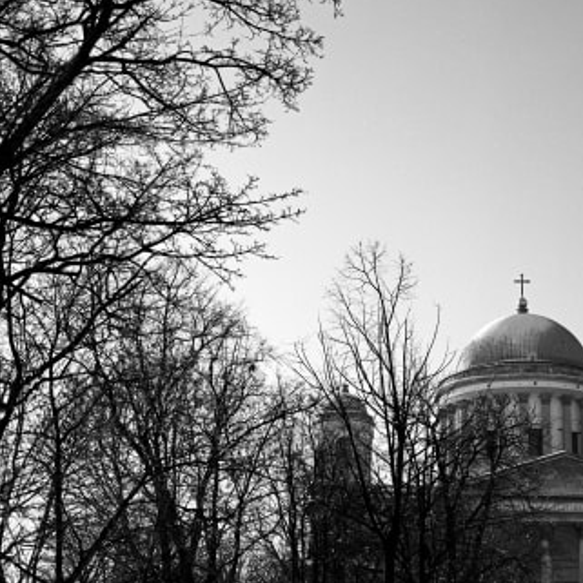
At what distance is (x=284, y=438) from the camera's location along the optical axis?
1697 inches

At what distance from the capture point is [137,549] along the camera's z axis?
33.1 metres

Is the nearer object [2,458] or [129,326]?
[129,326]

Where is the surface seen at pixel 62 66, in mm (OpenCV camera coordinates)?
(-2392, -2352, 14672)

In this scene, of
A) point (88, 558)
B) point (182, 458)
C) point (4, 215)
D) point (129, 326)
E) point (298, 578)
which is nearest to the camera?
point (4, 215)

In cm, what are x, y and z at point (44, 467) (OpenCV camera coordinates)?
(-504, 360, 2835)

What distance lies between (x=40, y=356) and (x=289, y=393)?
15502mm

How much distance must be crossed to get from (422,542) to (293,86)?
16341 mm

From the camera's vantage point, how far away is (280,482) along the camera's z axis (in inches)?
1587

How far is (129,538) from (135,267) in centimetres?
1597

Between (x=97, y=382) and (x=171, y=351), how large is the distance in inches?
525

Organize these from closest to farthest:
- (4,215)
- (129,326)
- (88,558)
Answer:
(4,215), (129,326), (88,558)

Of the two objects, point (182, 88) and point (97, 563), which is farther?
point (97, 563)

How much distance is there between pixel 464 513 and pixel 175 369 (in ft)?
48.1

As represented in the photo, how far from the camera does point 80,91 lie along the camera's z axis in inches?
638

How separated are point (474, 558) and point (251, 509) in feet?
26.2

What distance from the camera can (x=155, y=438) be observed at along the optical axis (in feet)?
103

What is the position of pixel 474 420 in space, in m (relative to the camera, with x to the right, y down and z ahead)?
(6.28, 4.41, 47.23)

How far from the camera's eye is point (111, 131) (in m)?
14.9

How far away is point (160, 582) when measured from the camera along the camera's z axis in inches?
1395

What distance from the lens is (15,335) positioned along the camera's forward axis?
1096 inches

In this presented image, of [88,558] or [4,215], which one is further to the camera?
[88,558]

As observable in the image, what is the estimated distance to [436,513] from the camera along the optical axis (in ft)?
130
